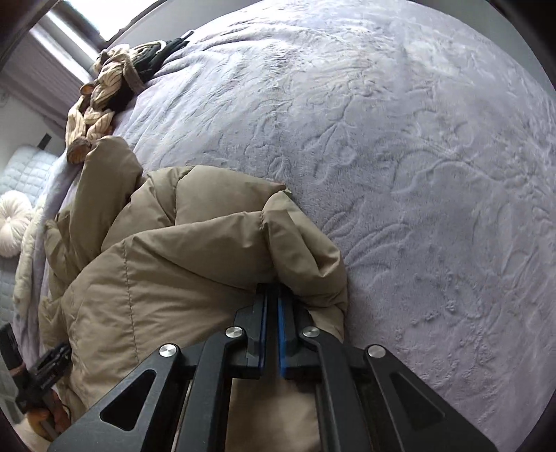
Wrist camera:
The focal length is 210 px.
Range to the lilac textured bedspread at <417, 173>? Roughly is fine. Roughly 9 cm.
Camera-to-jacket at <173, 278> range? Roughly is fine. Depth: 10 cm.
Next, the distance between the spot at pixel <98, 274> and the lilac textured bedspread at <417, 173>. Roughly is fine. About 20 cm.
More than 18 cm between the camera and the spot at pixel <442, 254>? No.
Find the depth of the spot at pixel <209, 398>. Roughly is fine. 5 cm, roughly.
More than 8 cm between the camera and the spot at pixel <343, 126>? Yes.
